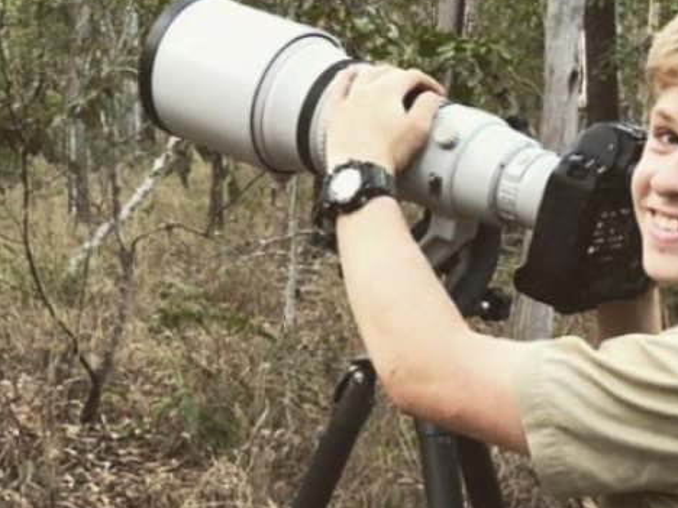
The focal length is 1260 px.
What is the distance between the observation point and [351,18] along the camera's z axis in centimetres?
459

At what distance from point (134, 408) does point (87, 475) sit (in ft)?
1.94

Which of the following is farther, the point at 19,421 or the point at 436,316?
the point at 19,421

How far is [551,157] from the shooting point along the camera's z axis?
1.72 meters

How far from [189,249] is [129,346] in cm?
206

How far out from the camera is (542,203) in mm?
1636

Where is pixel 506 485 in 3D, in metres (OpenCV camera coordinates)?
(0.56, 0.77, 4.16)

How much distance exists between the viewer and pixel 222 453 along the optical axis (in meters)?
4.59

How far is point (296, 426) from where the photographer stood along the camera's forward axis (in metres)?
4.58

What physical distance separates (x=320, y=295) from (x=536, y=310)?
2.47 m

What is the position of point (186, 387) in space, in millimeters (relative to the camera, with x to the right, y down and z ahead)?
(-594, 521, 4987)

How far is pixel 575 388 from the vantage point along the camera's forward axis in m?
1.24

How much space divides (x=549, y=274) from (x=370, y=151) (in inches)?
11.4

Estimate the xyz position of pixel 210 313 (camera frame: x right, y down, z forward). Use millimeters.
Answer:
(-526, 247, 5279)

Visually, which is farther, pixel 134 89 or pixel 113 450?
pixel 134 89

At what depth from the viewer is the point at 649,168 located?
136cm

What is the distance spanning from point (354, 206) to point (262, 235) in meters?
6.76

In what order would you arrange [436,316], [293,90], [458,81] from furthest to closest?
[458,81] > [293,90] > [436,316]

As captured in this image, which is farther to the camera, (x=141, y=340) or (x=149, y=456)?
(x=141, y=340)

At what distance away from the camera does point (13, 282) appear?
6534mm

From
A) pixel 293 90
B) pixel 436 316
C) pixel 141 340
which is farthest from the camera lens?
pixel 141 340

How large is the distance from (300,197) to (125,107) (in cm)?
139

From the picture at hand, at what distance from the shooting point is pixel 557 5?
3.97m
